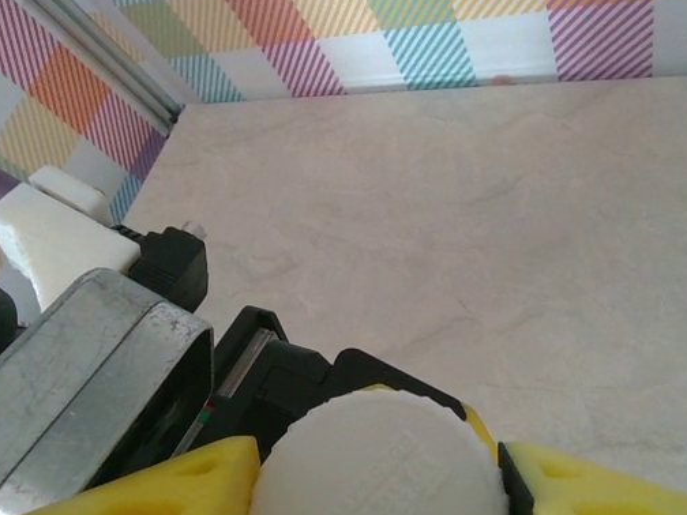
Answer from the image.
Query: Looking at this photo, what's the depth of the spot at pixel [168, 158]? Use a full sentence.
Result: From the look of it, the spot at pixel [168, 158] is 78.7 centimetres from the camera.
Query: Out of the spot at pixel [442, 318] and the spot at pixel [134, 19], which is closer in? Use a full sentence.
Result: In the depth comparison of the spot at pixel [442, 318] and the spot at pixel [134, 19], the closer one is the spot at pixel [442, 318].
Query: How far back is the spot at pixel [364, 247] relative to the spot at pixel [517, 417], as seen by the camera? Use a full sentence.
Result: Seen from the camera, the spot at pixel [364, 247] lies further off than the spot at pixel [517, 417] by about 14.6 centimetres.
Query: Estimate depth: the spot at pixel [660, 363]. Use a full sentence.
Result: The spot at pixel [660, 363] is at a depth of 37.7 centimetres.
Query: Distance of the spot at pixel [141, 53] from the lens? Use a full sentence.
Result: Looking through the camera, the spot at pixel [141, 53] is about 77.4 centimetres away.
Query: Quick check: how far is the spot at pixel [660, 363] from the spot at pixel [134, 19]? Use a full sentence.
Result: Measured in 3D, the distance from the spot at pixel [660, 363] to the spot at pixel [134, 19] is 71.8 centimetres.
